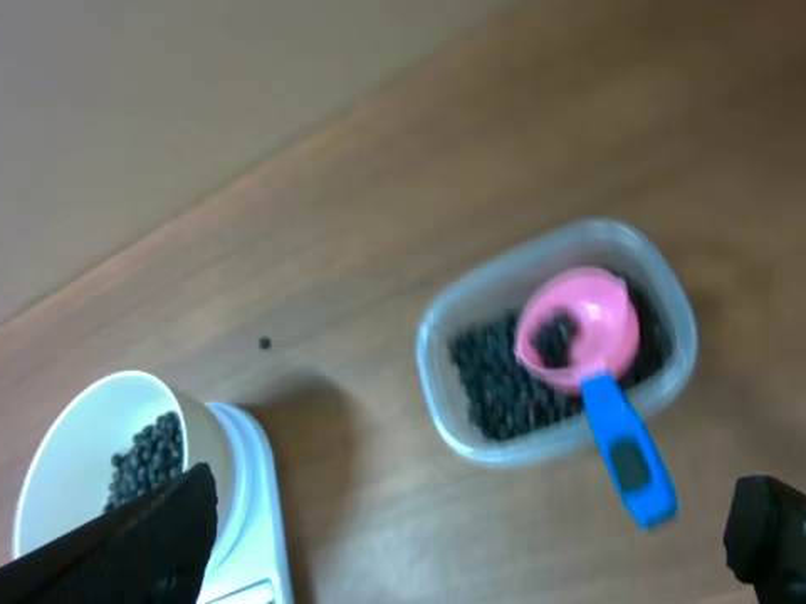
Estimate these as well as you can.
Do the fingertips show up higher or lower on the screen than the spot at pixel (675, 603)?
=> higher
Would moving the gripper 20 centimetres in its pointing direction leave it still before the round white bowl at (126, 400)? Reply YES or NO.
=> YES
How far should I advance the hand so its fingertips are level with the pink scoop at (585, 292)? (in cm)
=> 25.2 centimetres
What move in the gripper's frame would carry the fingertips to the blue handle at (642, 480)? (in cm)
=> right 7.3 centimetres; down 10.8 centimetres; forward 12.2 centimetres
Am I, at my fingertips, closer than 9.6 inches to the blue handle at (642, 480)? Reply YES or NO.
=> YES
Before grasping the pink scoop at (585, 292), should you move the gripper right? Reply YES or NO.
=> YES
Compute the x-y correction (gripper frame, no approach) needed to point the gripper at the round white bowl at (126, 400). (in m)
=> left 0.283 metres; down 0.178 metres
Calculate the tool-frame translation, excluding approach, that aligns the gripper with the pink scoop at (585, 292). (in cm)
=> right 6.5 centimetres; down 7.0 centimetres
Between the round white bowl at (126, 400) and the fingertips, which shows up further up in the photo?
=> the round white bowl at (126, 400)
